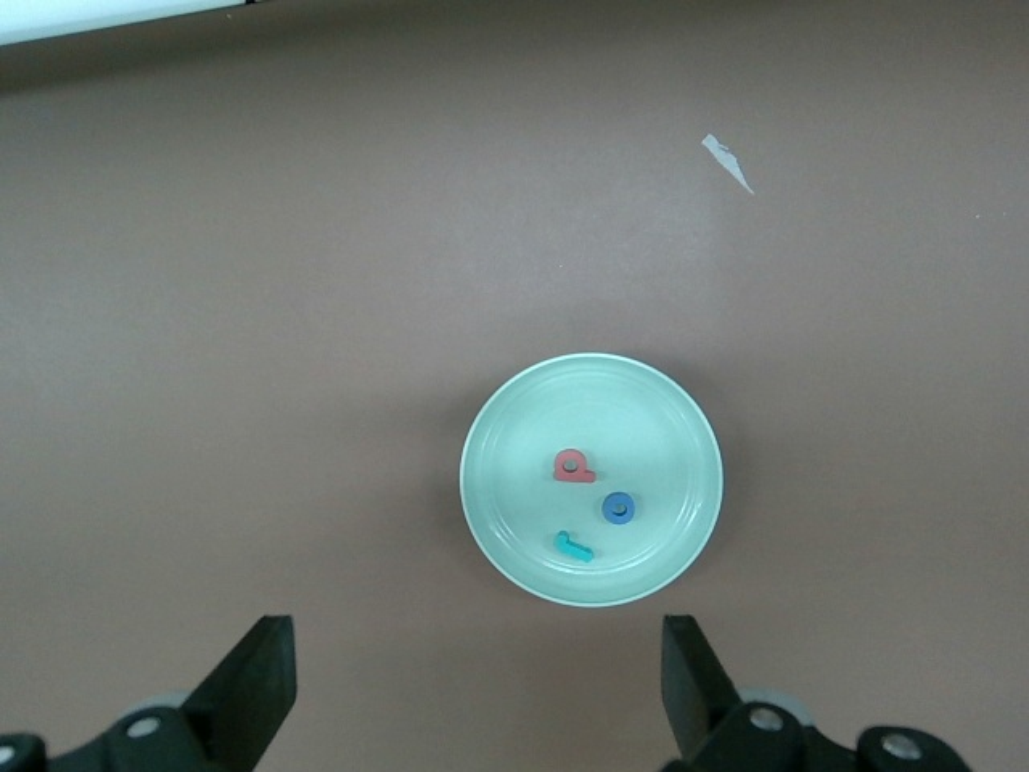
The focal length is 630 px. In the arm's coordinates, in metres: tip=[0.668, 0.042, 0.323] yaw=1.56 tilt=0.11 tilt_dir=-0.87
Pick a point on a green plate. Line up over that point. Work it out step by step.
Green plate: at (531, 422)
Where the gripper would land: (542, 405)
Error right in the image ≈ -0.009 m
Error up in the image ≈ -0.013 m
Image right, in the arm's axes = (cos(yaw), sin(yaw)) = (cos(1.56), sin(1.56)) = (0.011, 1.000)
Image up, in the arm's axes = (-sin(yaw), cos(yaw)) = (-1.000, 0.011)
Move = error right * image right + error up * image up = -0.009 * (0.011, 1.000) + (-0.013) * (-1.000, 0.011) = (0.013, -0.009) m
Target = tip + move = (0.668, 0.042) + (0.013, -0.009) = (0.681, 0.033) m
Length of the move = sqrt(0.013^2 + (-0.009)^2) = 0.016 m
Lined up to begin with (within 0.02 m)? 0.016 < 0.02, so yes
